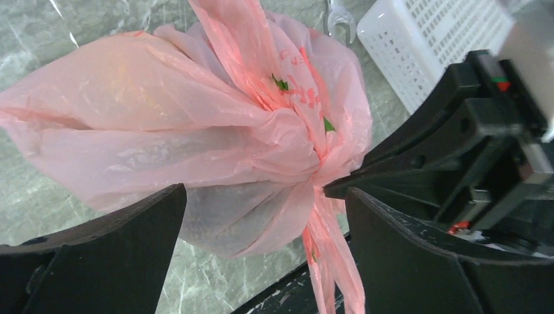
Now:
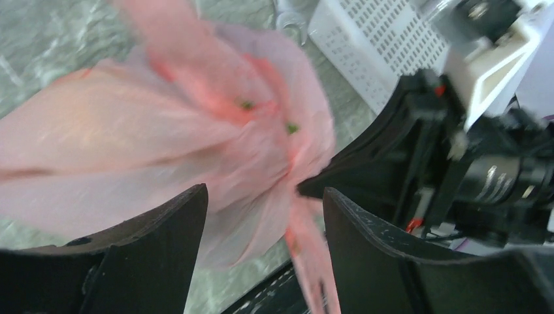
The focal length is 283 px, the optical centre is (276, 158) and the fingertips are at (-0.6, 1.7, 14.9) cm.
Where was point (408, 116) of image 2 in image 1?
[473, 131]
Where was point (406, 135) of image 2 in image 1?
[467, 150]
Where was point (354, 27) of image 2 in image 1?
[415, 28]
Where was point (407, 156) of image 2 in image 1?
[463, 167]
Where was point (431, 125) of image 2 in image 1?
[502, 141]
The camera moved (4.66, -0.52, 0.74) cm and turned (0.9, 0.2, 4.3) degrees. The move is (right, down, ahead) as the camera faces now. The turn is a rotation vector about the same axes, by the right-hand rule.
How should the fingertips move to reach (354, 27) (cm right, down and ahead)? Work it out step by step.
Match in image 1: (415, 28)
Lens distortion: small
Without the rotation = (415, 28) rotated by (-0.9, -0.2, -4.3) degrees = (403, 24)
Parallax in x = 403 - 354 = 49 px
Pixels from centre = 403 - 276 = 127 px
Depth = (focal length · move right - pixels from centre · move ahead) / parallax = (283 · 4.66 - 127 · 0.74) / 49 = (1318.78 - 93.98) / 49 = 1224.8 / 49 = 25.0 cm
Right of the camera = (x - centre x) · depth / focal length = (354 - 276) · 25.0 / 283 = 6.9 cm
Down from the camera = (y - centre y) · depth / focal length = (27 - 158) · 25.0 / 283 = -11.6 cm
Offset = (right, down, depth) - fingertips = (6.9, -11.6, 25.0) - (-0.6, 1.7, 14.9) = (7.5, -13.3, 10.1) cm
Between the fingers? no
